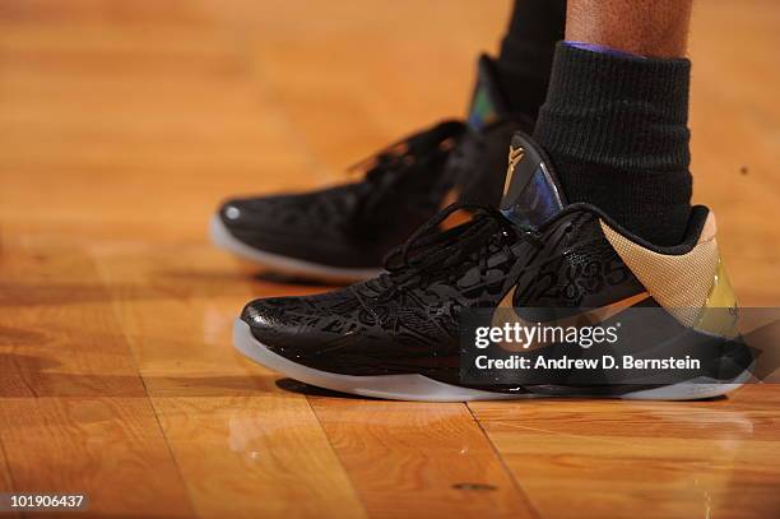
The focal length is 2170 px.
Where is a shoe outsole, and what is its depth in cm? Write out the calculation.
Location: (444, 392)
Opposite edges: (233, 342), (742, 384)
Span in the image = sqrt((742 - 233)**2 + (384 - 342)**2) = 511 px
Physical span ~ 32.1 cm
Distance = focal length * physical span / span in the image = 2170 * 32.1 / 511 = 136.3 cm
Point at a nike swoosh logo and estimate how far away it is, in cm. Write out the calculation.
Location: (561, 323)
Opposite edges: (491, 324), (649, 297)
Span in the image = sqrt((649 - 491)**2 + (324 - 297)**2) = 160 px
Physical span ~ 10.0 cm
Distance = focal length * physical span / span in the image = 2170 * 10.0 / 160 = 135.6 cm
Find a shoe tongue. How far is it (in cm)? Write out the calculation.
Location: (530, 185)
Opposite edges: (523, 133), (535, 227)
Span in the image = sqrt((535 - 523)**2 + (227 - 133)**2) = 95 px
Physical span ~ 6.0 cm
Distance = focal length * physical span / span in the image = 2170 * 6.0 / 95 = 137.1 cm
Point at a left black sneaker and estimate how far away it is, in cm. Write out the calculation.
Location: (514, 279)
Opposite edges: (235, 333), (724, 272)
Span in the image = sqrt((724 - 235)**2 + (333 - 272)**2) = 493 px
Physical span ~ 30.9 cm
Distance = focal length * physical span / span in the image = 2170 * 30.9 / 493 = 136.0 cm
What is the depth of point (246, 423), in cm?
132.2
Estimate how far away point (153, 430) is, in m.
1.308
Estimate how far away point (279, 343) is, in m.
1.360
